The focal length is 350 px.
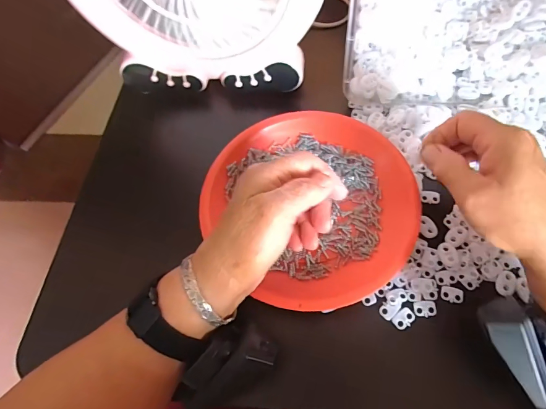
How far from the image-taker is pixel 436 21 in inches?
14.70

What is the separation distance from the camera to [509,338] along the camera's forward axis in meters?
0.215

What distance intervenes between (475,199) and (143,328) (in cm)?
23.2

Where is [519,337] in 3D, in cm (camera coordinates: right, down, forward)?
(15.9, 8.6, 21.1)

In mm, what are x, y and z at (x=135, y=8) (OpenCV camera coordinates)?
(-148, -213, 395)

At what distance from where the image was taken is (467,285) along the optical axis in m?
0.291

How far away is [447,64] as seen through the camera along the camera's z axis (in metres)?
0.367

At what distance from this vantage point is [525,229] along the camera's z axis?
20.7cm

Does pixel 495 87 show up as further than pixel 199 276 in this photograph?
Yes

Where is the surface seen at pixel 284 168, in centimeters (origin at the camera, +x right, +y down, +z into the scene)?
(0.9, -2.6, 24.8)

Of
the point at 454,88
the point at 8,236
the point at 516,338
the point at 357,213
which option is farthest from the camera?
the point at 8,236

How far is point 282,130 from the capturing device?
14.20 inches

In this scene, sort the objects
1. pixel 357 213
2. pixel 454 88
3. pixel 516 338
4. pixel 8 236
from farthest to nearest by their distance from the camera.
1. pixel 8 236
2. pixel 454 88
3. pixel 357 213
4. pixel 516 338

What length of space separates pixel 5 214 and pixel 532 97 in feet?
5.180

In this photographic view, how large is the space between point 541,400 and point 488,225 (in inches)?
4.75

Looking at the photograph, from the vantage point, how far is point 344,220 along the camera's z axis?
0.327 metres

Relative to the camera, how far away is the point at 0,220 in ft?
4.359

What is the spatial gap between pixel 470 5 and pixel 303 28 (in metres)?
0.191

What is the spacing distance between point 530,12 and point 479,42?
54 millimetres

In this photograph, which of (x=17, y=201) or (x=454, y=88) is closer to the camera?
(x=454, y=88)

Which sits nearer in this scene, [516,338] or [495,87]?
[516,338]

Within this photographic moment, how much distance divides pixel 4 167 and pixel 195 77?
1.303 meters

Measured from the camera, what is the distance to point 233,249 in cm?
22.3
